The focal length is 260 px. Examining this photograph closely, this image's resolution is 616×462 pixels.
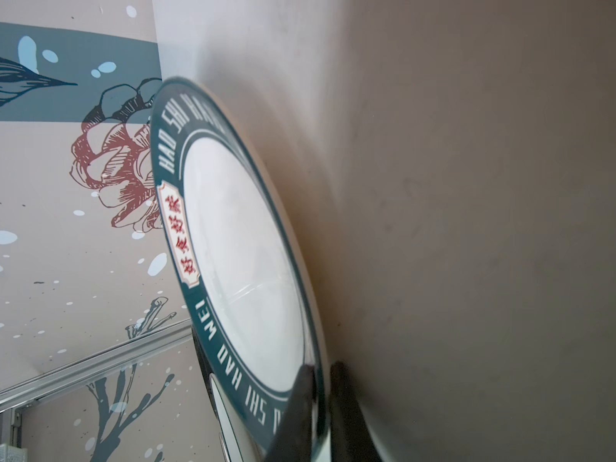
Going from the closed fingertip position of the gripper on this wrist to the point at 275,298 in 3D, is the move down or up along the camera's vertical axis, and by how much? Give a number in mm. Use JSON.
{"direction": "up", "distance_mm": 20}

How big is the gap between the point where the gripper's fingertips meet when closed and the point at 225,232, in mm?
93

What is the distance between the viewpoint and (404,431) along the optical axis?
7.1 cm

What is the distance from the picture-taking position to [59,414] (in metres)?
0.58

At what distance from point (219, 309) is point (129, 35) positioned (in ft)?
0.89

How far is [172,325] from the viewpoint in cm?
69.9

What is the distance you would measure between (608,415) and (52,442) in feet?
2.77

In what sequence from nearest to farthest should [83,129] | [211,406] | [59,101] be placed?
[59,101], [83,129], [211,406]

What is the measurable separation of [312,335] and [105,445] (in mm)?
751

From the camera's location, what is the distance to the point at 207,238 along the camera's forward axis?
7.31 inches

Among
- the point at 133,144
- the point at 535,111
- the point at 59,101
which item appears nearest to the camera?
the point at 535,111

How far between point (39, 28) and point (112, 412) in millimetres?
676

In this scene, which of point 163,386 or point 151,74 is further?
point 163,386

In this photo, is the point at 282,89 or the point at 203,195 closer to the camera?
the point at 282,89

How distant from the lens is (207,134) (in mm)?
125

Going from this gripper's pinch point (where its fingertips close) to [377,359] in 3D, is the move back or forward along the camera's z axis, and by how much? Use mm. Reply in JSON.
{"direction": "back", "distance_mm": 21}

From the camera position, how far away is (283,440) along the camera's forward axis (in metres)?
0.06

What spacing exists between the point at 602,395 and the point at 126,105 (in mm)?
401

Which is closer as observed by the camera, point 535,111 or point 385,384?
point 535,111

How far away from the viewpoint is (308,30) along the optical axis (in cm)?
6.9

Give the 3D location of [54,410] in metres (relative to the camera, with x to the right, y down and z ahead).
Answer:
(-0.529, 0.352, 0.583)

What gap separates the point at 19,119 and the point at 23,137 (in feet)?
0.06

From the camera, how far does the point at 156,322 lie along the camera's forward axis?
65.6 cm

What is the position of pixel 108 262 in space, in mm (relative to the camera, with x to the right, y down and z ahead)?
(-337, 50, 462)

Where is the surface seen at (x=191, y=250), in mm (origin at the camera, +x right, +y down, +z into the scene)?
(-88, 14, 205)

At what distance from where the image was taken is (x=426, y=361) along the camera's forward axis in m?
0.06

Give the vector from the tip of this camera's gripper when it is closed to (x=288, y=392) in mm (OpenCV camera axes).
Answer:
(-14, 27, 37)
